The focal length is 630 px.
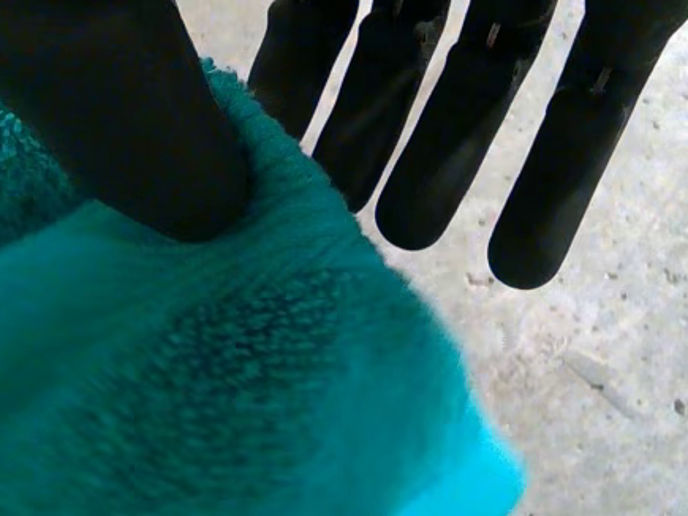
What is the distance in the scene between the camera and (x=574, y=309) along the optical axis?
1.794ft

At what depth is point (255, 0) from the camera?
73.2cm

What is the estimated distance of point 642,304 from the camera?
54.1 cm

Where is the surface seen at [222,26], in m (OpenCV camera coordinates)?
(-0.142, -0.269, 0.724)

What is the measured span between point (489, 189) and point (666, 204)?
15.9 cm

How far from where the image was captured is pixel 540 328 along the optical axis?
1.787ft

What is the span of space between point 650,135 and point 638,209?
0.08 m

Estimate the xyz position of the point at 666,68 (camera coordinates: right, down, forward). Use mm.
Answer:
(322, -188, 627)

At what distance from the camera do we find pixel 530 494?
0.49m

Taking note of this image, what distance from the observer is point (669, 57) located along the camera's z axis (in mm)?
630

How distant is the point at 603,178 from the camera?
1.945ft

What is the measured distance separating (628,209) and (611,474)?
23.6 cm

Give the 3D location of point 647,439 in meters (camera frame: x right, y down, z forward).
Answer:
(0.243, 0.145, 0.499)

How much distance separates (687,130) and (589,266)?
173 millimetres

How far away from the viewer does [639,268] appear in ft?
1.82

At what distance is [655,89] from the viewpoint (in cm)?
62.0
